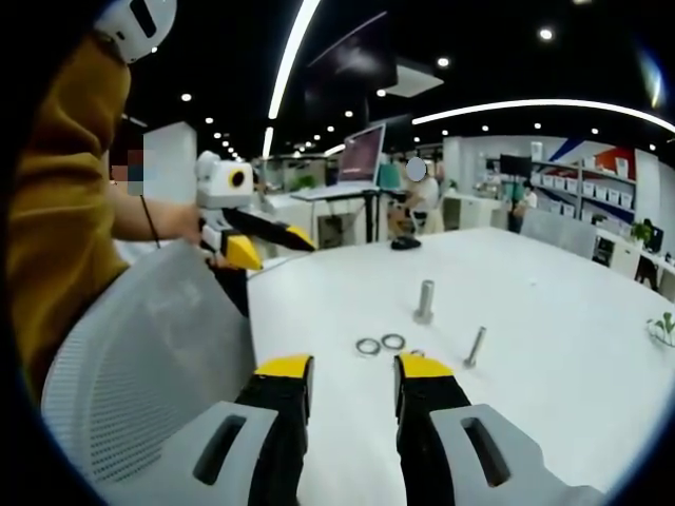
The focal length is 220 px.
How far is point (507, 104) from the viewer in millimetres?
2288

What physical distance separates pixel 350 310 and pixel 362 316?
1.04 inches

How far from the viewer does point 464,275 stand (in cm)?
47.4

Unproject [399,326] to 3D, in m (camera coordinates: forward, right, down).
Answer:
(0.319, 0.080, 0.104)

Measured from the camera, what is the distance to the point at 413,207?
2237mm

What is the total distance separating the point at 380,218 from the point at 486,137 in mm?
3759

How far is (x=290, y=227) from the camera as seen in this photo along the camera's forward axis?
0.296 m

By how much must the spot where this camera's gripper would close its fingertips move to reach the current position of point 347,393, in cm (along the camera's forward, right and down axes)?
(8.2, -0.2, 8.4)

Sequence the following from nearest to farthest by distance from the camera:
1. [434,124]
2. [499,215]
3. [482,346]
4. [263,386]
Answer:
[263,386], [482,346], [499,215], [434,124]

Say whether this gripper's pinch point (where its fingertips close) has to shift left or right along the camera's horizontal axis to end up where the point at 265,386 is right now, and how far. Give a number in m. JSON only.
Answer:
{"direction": "left", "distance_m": 0.038}

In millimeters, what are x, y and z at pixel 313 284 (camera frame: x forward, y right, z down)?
(460, -67, 55)

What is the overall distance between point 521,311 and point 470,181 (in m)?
5.060

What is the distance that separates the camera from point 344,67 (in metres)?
0.657

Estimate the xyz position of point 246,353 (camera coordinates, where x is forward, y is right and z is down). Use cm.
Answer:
(29.0, -15.0, 14.5)

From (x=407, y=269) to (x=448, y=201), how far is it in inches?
124.61

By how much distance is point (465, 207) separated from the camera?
2.905m

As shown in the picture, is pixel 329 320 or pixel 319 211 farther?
pixel 319 211

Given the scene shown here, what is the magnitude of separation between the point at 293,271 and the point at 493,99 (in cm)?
420.4

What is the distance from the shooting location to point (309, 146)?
4608 millimetres

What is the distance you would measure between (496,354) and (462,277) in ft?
0.844

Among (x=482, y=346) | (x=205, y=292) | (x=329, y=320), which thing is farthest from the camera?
(x=329, y=320)

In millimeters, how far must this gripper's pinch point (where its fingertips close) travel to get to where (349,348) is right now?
164

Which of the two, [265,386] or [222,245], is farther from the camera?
[222,245]

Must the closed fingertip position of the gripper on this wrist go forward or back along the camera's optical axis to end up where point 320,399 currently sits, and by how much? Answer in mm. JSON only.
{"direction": "forward", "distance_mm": 75}

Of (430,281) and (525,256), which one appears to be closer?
(430,281)

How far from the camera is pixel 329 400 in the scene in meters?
0.200

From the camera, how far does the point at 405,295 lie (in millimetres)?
406
